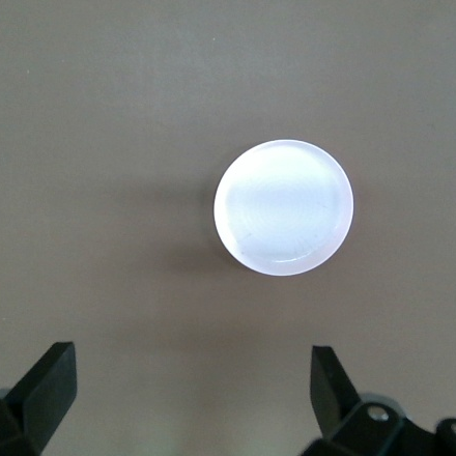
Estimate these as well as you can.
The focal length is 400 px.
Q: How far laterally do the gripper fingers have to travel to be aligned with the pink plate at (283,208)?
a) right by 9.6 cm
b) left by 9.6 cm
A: a) right by 9.6 cm
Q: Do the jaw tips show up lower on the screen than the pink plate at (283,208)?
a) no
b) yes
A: b) yes
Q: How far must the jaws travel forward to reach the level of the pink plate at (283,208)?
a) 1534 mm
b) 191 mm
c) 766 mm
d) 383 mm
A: d) 383 mm
